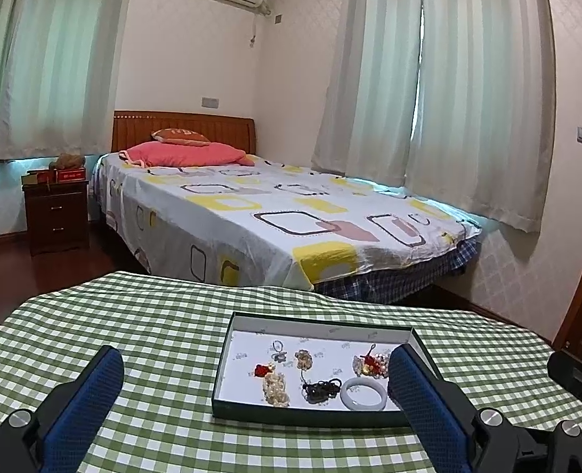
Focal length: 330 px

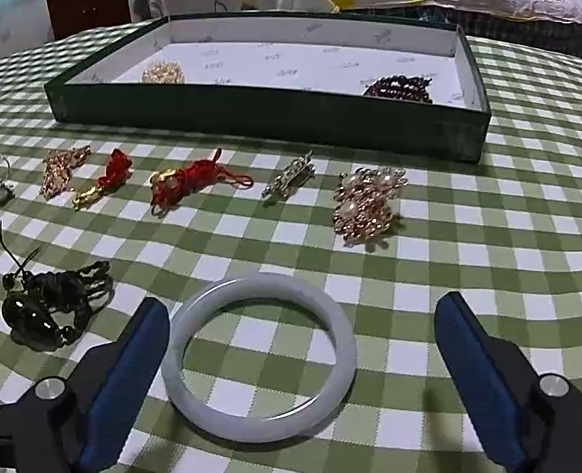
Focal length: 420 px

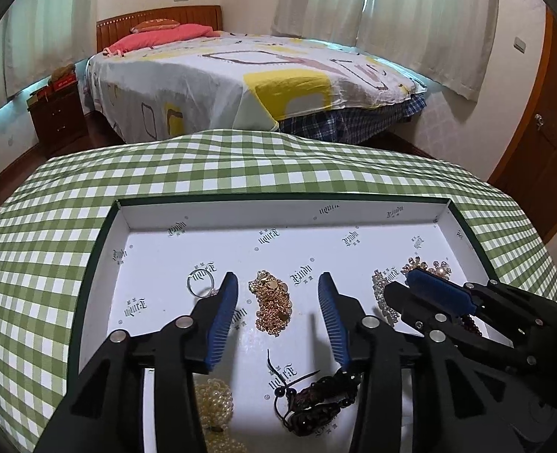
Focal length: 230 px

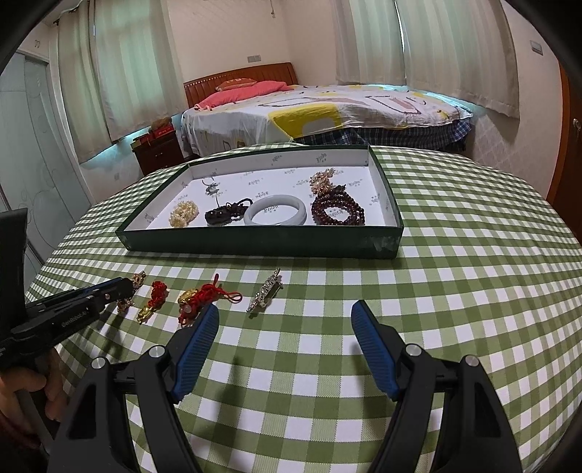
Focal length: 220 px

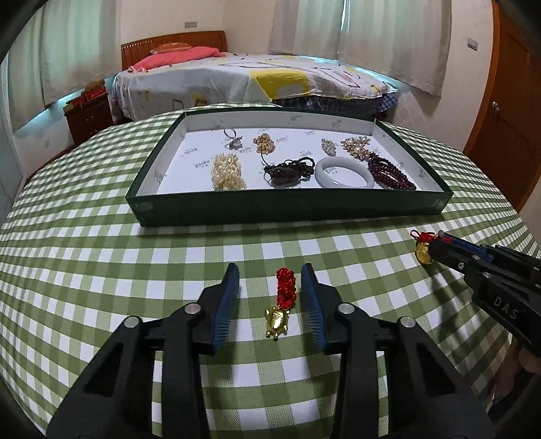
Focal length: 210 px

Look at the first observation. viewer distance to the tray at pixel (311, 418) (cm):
35.7
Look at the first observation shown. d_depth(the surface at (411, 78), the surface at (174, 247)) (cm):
67.4
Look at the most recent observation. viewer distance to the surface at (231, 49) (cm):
203.7
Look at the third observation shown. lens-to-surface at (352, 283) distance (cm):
16.9
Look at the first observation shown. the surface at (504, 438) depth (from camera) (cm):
5.8
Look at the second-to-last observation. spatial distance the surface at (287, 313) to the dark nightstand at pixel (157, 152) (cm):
223.9
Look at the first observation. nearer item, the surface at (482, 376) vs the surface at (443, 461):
surface at (443, 461)
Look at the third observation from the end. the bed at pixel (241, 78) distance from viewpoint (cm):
29.9
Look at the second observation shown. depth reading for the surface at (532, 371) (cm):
7.7
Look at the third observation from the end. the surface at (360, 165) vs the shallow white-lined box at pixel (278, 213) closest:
shallow white-lined box at pixel (278, 213)
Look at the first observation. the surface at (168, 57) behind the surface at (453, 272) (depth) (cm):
48.2
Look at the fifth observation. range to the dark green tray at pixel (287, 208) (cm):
16.2
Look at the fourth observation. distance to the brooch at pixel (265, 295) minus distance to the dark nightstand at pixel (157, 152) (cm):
-158.5
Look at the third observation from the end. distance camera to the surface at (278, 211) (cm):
18.5
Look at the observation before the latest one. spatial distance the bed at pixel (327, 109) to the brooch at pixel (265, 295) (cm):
58.6
